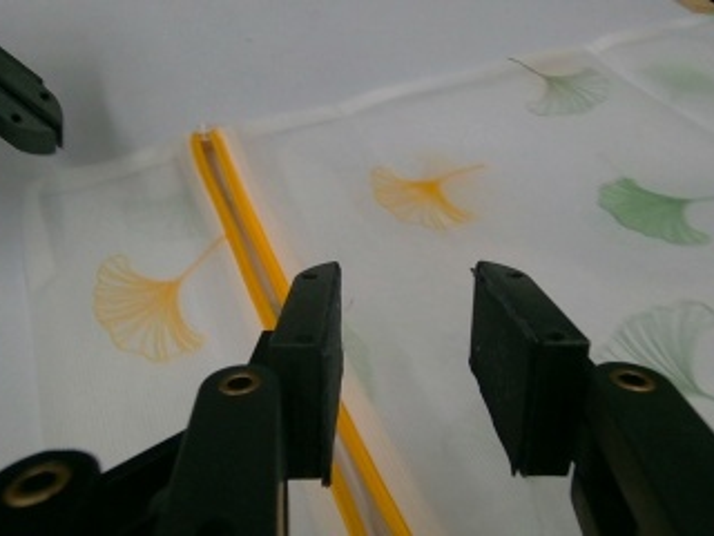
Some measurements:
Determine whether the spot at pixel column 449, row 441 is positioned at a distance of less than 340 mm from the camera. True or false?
true
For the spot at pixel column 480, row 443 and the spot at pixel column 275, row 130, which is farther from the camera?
the spot at pixel column 275, row 130
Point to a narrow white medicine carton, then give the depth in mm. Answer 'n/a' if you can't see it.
n/a
